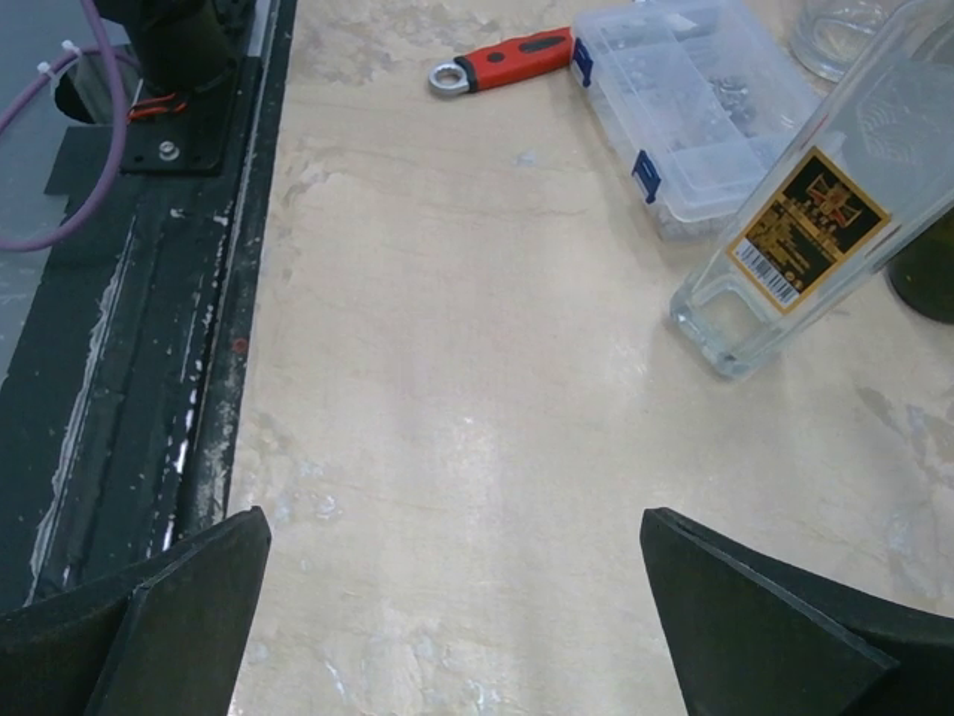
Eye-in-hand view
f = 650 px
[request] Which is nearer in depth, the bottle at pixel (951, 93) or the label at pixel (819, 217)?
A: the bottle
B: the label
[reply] A
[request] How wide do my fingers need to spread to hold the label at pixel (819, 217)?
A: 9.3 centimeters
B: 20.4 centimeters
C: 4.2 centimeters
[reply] C
